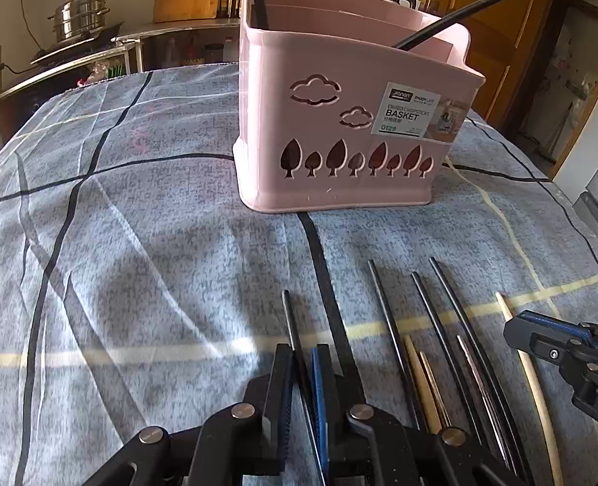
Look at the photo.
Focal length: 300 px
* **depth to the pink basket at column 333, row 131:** 0.158 metres
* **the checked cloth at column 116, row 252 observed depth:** 0.146 metres
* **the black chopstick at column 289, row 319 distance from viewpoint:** 0.135 metres
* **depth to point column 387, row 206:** 0.206 metres
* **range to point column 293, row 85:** 0.132 metres
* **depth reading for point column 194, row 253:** 0.152 metres
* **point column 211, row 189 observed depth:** 0.194 metres
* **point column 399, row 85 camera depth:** 0.140 metres
